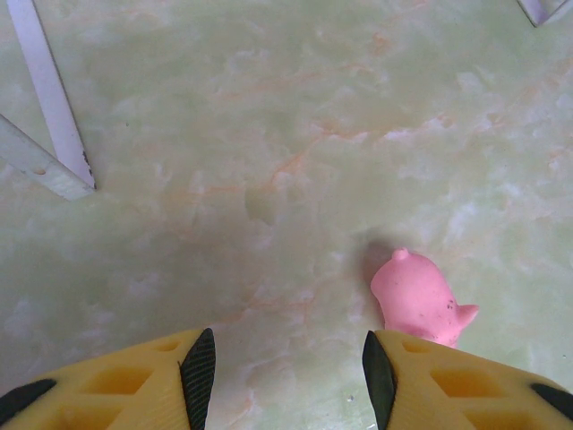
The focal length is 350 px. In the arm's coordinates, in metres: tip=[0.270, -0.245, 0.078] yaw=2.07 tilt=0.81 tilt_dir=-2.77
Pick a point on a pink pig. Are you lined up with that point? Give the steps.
Pink pig: at (416, 300)
Going straight down, the gripper lands at: (271, 323)
Gap right in the image ≈ 0.056 m
Gap up in the image ≈ 0.009 m
Image right, in the arm's axes = (cos(yaw), sin(yaw)) = (cos(2.07), sin(2.07)) = (-0.479, 0.878)
Image up, in the arm's axes = (-sin(yaw), cos(yaw)) = (-0.878, -0.479)
Move = gap right · image right + gap up · image up = 0.056 · (-0.479, 0.878) + 0.009 · (-0.878, -0.479) = (-0.035, 0.045) m
Target = tip + move = (0.270, -0.245) + (-0.035, 0.045) = (0.235, -0.200) m
Length of the move = √((-0.035)² + 0.045²) = 0.057 m
Lined up (within 0.02 m)? 0.057 ≥ 0.02, so no
